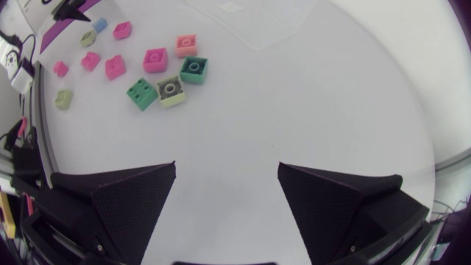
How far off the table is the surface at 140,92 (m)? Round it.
Its height is 0.02 m.

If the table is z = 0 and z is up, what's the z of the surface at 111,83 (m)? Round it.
It's 0.00 m up.

